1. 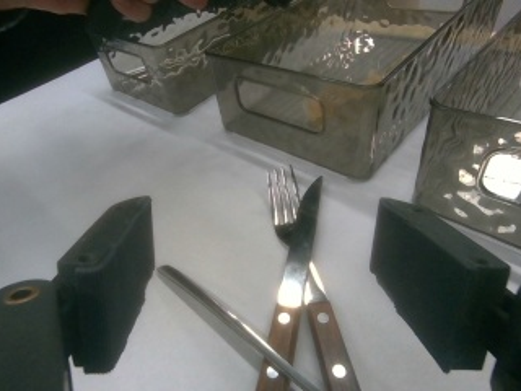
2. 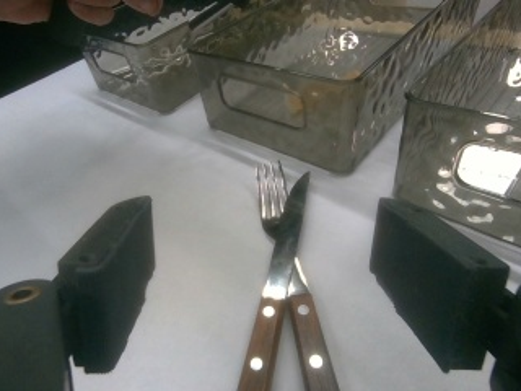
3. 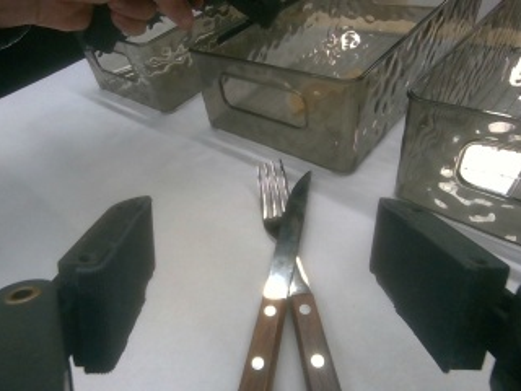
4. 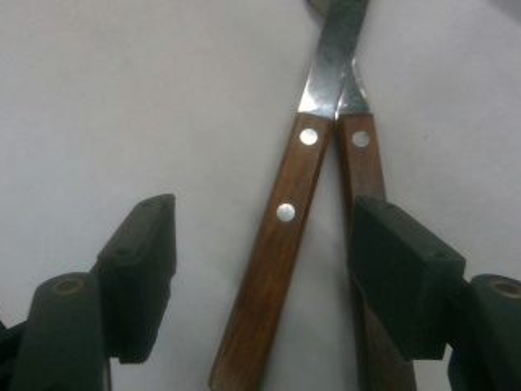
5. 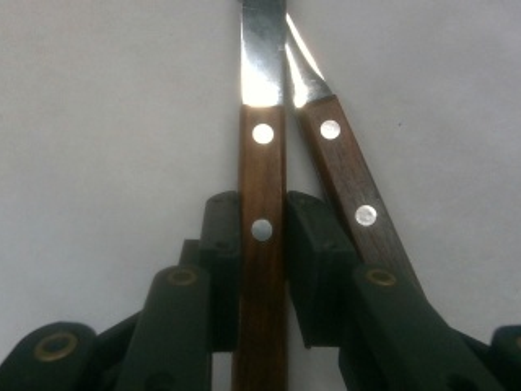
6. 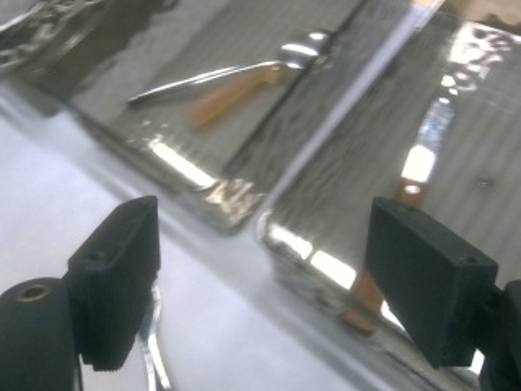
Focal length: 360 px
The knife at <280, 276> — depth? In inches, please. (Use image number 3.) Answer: 8 inches.
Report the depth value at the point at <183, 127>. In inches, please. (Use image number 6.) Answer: 11 inches.
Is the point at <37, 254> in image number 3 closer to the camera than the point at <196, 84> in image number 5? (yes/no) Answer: No.
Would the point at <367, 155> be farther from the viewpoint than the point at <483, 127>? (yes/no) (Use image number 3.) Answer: Yes.
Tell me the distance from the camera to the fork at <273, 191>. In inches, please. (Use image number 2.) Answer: 10 inches.
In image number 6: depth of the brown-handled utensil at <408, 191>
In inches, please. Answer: 9 inches.
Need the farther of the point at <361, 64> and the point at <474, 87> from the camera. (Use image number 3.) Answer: The point at <361, 64>.
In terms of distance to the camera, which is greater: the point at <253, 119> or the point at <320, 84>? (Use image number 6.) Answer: The point at <253, 119>.
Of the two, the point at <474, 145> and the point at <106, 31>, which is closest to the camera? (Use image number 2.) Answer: The point at <474, 145>.
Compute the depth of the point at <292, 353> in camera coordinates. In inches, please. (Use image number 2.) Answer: 7 inches.
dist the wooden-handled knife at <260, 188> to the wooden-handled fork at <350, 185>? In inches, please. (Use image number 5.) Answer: 1 inch.
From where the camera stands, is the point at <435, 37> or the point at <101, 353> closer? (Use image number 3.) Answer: The point at <101, 353>.
